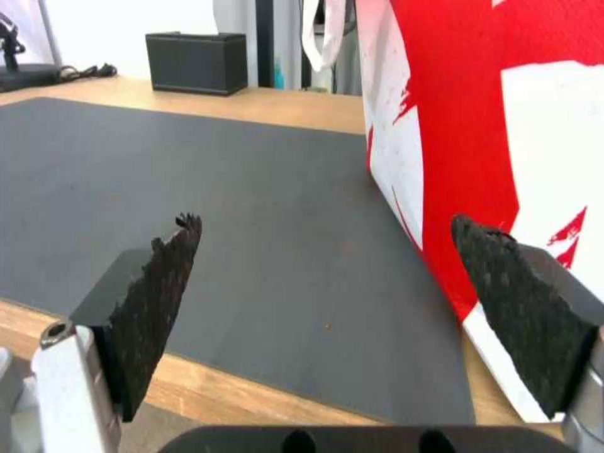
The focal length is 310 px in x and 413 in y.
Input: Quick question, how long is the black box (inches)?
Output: approximately 9.1 inches
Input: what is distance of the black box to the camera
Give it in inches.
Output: approximately 27.8 inches
